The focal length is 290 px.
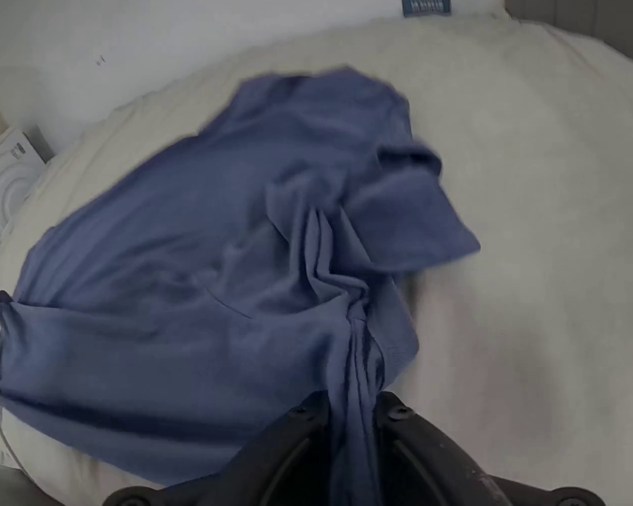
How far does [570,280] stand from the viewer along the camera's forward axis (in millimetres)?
118

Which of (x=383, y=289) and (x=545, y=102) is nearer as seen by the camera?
(x=383, y=289)

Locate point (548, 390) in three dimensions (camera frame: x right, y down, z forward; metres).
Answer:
(0.109, 0.066, 0.094)

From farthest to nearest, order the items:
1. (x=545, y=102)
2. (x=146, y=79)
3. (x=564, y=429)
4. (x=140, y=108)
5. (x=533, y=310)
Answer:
(x=146, y=79), (x=140, y=108), (x=545, y=102), (x=533, y=310), (x=564, y=429)

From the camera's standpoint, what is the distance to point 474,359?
4.57 inches

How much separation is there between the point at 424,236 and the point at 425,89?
224 millimetres

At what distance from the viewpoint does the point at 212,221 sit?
0.222m

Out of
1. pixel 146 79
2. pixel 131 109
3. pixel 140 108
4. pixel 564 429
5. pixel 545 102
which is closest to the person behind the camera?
pixel 564 429

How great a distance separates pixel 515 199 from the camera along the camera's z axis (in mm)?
161

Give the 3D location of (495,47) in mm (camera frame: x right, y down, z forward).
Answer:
(282, -357, 334)

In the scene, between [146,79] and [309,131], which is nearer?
[309,131]

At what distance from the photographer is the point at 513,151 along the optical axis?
189mm

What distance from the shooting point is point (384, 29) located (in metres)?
0.546

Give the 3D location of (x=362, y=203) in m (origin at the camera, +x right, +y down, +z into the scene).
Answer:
(0.028, -0.031, 0.172)

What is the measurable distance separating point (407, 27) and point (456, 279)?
0.695 m

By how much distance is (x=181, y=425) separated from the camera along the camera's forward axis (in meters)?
0.125

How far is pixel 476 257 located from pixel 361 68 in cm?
34.7

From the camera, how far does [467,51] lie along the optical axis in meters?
0.335

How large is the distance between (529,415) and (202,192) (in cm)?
28.6

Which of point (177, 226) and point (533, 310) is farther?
point (177, 226)

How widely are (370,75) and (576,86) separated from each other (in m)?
0.285

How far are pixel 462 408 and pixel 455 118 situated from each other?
9.73 inches

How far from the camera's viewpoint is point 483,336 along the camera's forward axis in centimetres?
12.0
